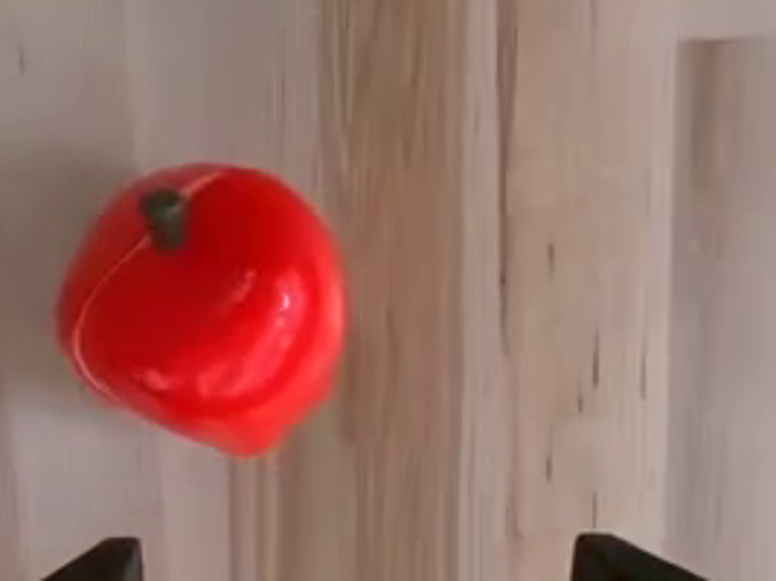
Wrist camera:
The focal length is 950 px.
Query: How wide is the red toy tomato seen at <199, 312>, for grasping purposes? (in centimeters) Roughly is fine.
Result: 6 centimeters
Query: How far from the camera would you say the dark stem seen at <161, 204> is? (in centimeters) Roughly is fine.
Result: 17 centimeters
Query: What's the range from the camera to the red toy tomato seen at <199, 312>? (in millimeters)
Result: 176 millimeters
